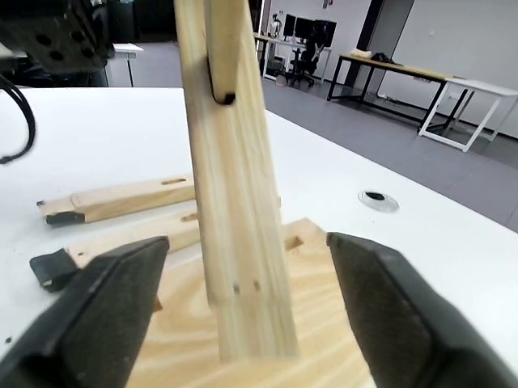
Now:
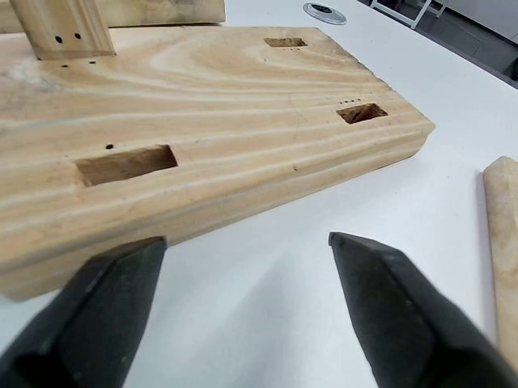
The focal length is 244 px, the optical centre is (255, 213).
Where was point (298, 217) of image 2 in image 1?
out of view
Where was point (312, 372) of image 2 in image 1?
out of view
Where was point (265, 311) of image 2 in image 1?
out of view
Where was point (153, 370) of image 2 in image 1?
out of view
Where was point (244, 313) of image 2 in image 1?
out of view
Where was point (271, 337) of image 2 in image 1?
out of view
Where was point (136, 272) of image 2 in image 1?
on the gripper
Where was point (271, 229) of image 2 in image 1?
out of view
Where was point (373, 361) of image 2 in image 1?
on the gripper
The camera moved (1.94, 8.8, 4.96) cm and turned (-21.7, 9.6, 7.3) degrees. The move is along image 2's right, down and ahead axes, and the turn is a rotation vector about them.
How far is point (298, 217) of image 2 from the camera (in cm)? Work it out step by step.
Same point in image 1: out of view, so can't triangulate
Estimated depth ≈ 14.7 cm
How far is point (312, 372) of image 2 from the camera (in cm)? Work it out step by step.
Same point in image 1: out of view, so can't triangulate
Estimated depth ≈ 10.3 cm
